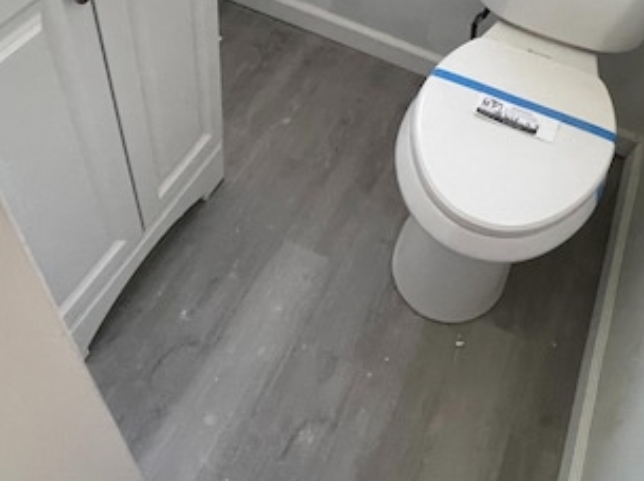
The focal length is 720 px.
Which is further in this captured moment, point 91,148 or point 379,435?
point 379,435

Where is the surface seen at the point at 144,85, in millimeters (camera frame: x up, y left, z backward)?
(258, 293, -1187)

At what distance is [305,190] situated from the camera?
1642 mm

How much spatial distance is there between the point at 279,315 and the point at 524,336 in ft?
1.62

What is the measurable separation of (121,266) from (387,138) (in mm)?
728

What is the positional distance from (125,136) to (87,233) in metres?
0.17

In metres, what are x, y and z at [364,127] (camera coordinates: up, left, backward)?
(0.28, -0.11, -1.77)

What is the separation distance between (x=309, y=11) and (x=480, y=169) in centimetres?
98

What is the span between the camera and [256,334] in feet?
4.68

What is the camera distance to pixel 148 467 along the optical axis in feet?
4.19

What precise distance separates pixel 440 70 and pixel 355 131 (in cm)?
50

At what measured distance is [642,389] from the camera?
1.05 metres

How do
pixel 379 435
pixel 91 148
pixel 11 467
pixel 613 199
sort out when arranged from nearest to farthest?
pixel 11 467 → pixel 91 148 → pixel 379 435 → pixel 613 199

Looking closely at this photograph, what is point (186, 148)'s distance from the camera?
56.0 inches

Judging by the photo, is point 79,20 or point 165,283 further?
point 165,283

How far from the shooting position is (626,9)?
4.12 feet

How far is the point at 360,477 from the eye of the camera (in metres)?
1.28

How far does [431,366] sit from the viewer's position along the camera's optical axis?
1.41m

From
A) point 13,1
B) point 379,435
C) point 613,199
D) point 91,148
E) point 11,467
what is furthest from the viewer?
point 613,199

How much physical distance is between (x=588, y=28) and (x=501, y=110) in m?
0.28

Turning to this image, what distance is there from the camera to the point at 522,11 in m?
1.36

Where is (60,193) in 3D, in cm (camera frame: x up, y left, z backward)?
(7, 39, -110)

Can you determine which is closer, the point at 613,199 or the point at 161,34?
the point at 161,34
